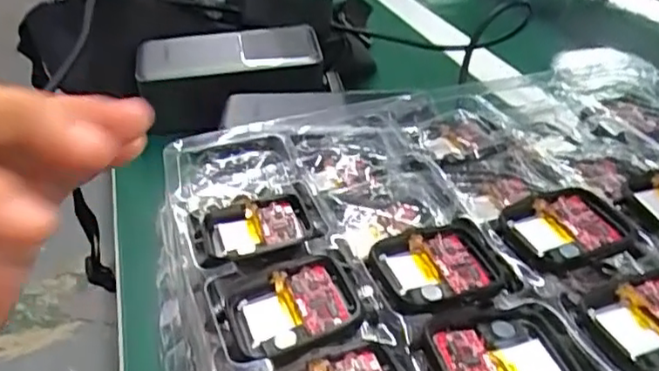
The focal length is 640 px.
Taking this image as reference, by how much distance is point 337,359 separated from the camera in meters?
0.199

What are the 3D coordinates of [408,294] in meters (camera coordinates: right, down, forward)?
(0.028, 0.039, 0.229)

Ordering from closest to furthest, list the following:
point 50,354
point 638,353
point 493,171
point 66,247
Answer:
point 638,353, point 493,171, point 50,354, point 66,247

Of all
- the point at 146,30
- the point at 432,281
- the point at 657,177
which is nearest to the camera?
the point at 432,281

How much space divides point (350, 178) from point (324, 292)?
8.9 centimetres

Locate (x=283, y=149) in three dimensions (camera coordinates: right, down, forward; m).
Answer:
(-0.023, -0.018, 0.328)

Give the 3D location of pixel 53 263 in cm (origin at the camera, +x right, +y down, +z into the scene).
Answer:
(-59.7, 16.9, 139.0)

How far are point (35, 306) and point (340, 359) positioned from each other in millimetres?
1269

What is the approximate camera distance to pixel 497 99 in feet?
1.198

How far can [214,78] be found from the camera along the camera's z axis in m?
0.460

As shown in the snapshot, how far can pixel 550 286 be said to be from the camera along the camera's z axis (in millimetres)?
229

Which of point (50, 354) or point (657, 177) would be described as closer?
point (657, 177)

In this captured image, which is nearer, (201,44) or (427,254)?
(427,254)

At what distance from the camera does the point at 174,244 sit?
0.274m

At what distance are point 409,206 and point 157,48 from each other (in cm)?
26.3

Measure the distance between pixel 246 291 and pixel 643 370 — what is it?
0.133 meters

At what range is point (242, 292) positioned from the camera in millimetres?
233

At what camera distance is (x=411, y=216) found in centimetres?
27.5

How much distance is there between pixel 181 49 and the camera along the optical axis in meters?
0.491

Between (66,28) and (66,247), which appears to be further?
(66,247)

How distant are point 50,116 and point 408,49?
1.286 feet

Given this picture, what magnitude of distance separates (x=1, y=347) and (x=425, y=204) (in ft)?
3.827

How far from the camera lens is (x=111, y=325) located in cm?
123.6
